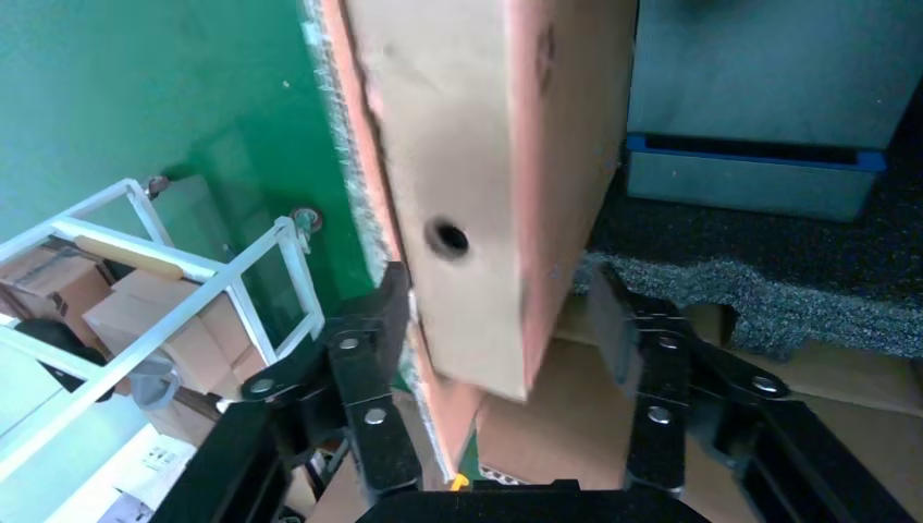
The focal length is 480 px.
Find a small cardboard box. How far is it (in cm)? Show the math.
Location: (52, 280)
Endpoints: (41, 317), (76, 250)
Size in the image = √((76 - 41)² + (317 - 250)²) = 76 px
Real size ≈ 20.7 cm
Distance = focal length · real size / size in the image = 480 · 20.7 / 76 = 130.7 cm
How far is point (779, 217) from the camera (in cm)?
32.6
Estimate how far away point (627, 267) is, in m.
0.320
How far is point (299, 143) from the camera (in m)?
1.393
